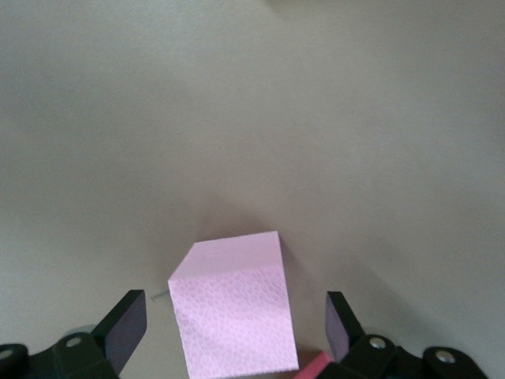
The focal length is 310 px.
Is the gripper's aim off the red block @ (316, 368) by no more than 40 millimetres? No
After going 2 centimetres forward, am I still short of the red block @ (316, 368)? Yes
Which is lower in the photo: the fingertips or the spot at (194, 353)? The spot at (194, 353)
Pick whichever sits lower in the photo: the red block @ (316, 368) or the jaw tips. The red block @ (316, 368)
